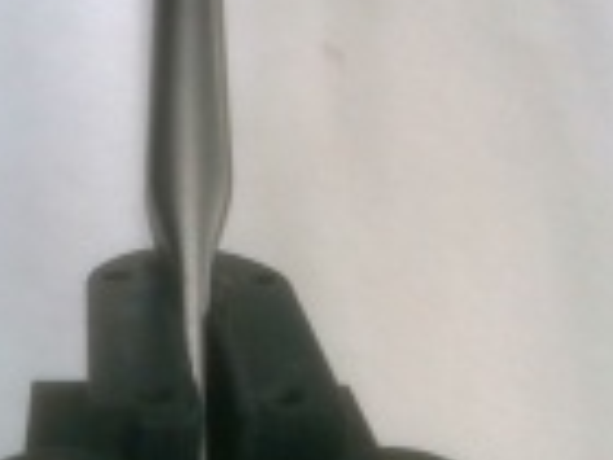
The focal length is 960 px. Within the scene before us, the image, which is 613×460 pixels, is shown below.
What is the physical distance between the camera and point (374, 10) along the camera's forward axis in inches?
8.20

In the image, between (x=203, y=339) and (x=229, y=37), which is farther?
(x=229, y=37)

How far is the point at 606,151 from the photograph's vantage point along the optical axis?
248 mm

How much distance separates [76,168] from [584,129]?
0.444 ft

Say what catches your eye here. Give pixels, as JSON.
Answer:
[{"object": "utensil", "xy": [186, 67]}]

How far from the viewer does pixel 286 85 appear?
0.618ft

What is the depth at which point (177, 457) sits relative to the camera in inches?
2.96

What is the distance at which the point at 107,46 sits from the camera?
0.16 m

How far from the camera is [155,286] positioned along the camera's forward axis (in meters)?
0.09

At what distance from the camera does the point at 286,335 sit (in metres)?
0.09

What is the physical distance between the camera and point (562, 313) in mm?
224

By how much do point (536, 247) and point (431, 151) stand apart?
0.113 feet

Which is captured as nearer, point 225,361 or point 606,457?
point 225,361

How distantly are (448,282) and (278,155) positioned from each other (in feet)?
0.15

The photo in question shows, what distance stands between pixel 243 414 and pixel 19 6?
4.09 inches

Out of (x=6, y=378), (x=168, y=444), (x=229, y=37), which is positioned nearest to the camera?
(x=168, y=444)

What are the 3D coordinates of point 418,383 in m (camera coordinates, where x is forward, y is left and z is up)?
(0.193, -0.020, -0.030)

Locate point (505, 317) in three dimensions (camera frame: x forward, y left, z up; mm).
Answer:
(212, -40, -19)
